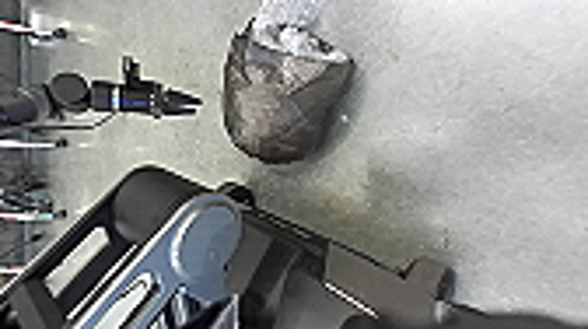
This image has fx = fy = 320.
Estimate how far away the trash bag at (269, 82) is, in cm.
69.6
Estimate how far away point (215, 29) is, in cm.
105.9
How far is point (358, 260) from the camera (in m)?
0.58
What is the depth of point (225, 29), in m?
1.03
